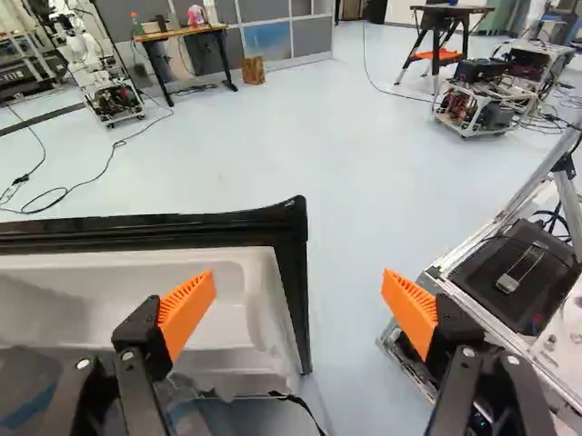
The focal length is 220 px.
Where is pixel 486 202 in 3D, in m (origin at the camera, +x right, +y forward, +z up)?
(1.165, 1.335, 0.155)

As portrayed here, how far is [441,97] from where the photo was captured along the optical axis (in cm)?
229.6

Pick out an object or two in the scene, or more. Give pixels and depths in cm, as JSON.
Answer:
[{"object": "wooden block", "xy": [253, 71], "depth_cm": 307.0}, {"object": "wood-topped desk", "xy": [182, 32], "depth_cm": 235.1}]

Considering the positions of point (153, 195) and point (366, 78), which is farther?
point (366, 78)

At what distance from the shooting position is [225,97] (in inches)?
112.25

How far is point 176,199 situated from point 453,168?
6.526 feet

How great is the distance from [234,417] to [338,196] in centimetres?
119.6

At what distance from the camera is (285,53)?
11.646 feet

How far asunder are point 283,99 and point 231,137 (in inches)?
42.12

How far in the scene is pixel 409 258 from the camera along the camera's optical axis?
1090 millimetres

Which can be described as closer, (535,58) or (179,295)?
(179,295)

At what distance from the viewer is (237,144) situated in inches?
78.08

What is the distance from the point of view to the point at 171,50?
2757 mm

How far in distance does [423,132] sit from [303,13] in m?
3.06

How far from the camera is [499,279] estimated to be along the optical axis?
0.43 metres

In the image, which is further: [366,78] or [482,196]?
[366,78]

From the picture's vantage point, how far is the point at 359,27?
6396 mm

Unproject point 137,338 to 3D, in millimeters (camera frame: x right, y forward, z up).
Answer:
(-79, 104, -54)
